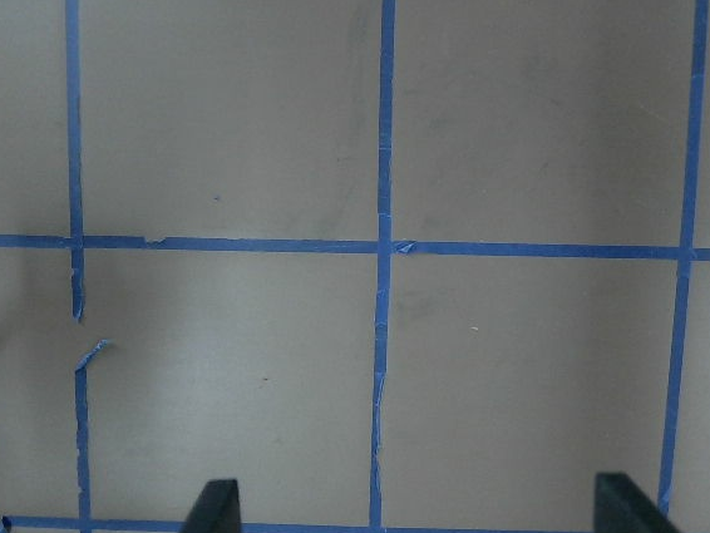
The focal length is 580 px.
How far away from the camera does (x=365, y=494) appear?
0.48 metres

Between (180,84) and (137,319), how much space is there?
0.19 m

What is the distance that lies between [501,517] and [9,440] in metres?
0.41

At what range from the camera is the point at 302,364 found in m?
0.47

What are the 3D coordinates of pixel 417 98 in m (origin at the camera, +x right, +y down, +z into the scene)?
(0.047, -0.128, 0.445)

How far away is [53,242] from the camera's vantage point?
467 mm

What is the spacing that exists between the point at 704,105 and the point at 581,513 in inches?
13.31

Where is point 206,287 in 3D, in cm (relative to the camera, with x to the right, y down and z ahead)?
(-11.8, 1.7, 46.7)

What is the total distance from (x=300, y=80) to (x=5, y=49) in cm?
22.7

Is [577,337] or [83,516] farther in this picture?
[83,516]

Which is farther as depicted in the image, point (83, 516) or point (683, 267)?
point (83, 516)

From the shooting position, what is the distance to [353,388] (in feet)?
1.54

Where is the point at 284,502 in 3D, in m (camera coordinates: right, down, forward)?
(-0.059, 0.197, 0.483)

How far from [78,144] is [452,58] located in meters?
0.29

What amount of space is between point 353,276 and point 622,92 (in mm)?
248

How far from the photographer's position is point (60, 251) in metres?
0.47

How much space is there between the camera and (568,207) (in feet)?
1.47

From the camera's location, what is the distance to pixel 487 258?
17.92 inches

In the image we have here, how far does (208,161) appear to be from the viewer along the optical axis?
45.6 centimetres

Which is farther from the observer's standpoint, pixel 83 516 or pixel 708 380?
pixel 83 516

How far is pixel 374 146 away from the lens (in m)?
0.45
